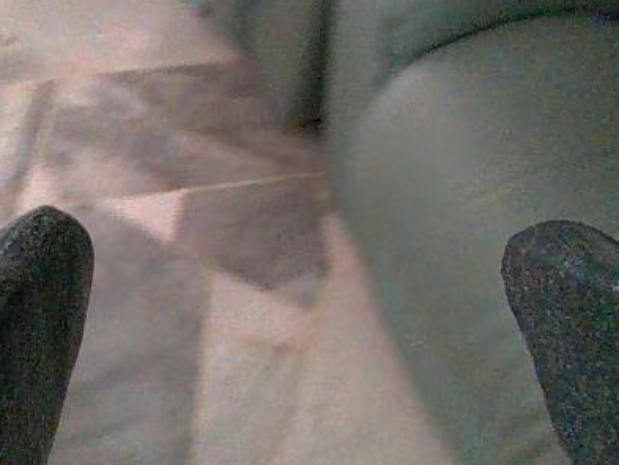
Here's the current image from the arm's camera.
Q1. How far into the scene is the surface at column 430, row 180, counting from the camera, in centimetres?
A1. It's roughly 54.6 cm from the lens.

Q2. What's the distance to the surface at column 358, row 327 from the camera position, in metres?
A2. Roughly 0.903 m.

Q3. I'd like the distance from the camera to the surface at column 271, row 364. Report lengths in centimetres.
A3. Close to 86.1 cm.

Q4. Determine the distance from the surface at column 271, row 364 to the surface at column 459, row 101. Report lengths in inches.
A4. Roughly 18.2 in.

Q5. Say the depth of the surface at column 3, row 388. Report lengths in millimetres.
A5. The surface at column 3, row 388 sits about 67 mm away.

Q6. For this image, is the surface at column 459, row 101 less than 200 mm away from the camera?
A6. No

